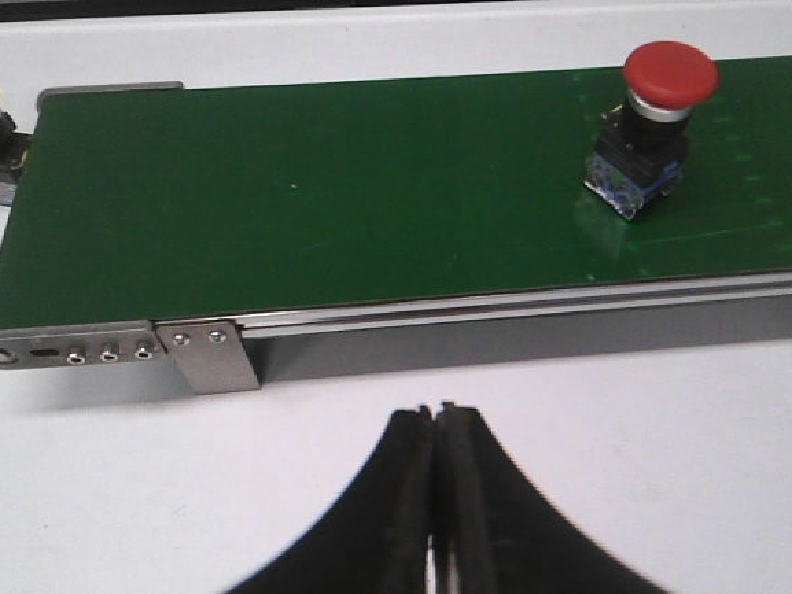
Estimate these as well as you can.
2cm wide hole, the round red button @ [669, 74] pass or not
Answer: No
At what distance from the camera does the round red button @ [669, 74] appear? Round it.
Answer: About 28cm from the camera.
